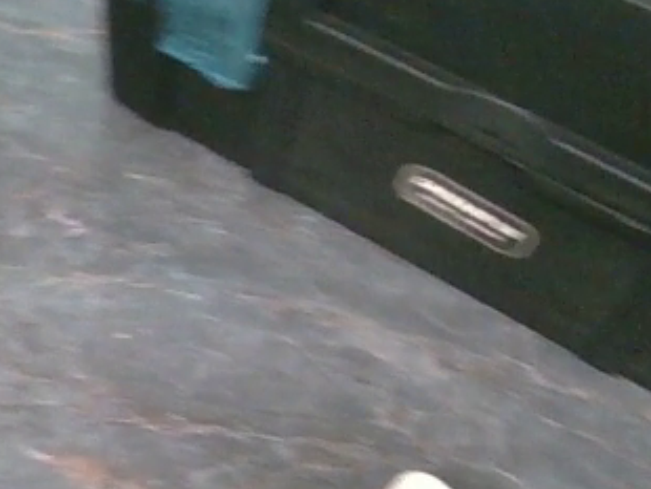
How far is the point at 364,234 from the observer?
0.405 metres

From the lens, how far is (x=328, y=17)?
32.4 cm

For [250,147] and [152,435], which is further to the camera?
[250,147]

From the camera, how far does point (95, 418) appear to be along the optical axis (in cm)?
31.3

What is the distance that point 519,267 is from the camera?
1.208 feet

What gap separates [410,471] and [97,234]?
0.575 feet

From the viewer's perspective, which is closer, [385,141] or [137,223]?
[385,141]

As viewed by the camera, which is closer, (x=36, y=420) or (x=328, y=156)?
(x=36, y=420)

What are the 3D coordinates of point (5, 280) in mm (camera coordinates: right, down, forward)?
(-140, 15, 343)

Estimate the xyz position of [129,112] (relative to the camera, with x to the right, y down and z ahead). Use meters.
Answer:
(-0.104, -0.070, 0.428)

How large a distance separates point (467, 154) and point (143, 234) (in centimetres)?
15.0

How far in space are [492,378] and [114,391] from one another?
0.552 feet

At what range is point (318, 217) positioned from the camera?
41.0cm

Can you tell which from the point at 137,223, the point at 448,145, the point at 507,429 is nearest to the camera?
the point at 448,145

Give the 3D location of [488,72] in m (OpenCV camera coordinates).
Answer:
(0.058, -0.062, 0.310)

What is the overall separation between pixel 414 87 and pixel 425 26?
0.022 meters

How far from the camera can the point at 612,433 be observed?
0.371 meters

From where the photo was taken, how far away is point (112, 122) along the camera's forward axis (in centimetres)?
42.0

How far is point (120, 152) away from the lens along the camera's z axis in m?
0.409

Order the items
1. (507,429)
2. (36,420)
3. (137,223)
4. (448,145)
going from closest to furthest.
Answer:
1. (36,420)
2. (448,145)
3. (507,429)
4. (137,223)

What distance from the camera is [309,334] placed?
14.38 inches

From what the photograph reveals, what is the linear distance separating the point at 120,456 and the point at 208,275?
9.8 centimetres

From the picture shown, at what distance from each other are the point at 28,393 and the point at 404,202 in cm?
18.2
